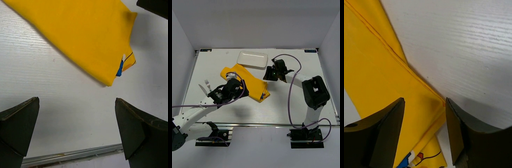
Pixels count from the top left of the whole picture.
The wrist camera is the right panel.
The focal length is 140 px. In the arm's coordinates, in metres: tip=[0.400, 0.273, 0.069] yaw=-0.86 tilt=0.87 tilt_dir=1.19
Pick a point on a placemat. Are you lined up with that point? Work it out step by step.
Placemat: at (360, 70)
Where the gripper would land if lowered straight down: (441, 94)
Error right in the image ≈ -0.162 m
Error up in the image ≈ 0.030 m
Image right, in the arm's axes = (cos(yaw), sin(yaw)) = (cos(-0.86), sin(-0.86)) = (0.652, -0.758)
Image up, in the arm's axes = (-sin(yaw), cos(yaw)) = (0.758, 0.652)
Move = error right × image right + error up × image up = -0.162 × (0.652, -0.758) + 0.030 × (0.758, 0.652) = (-0.083, 0.142) m
Goal = tip + move = (0.400, 0.273) + (-0.083, 0.142) = (0.317, 0.415) m
Length of the move = √((-0.083)² + 0.142²) = 0.164 m
Lined up (within 0.02 m)? 0.164 ≥ 0.02, so no
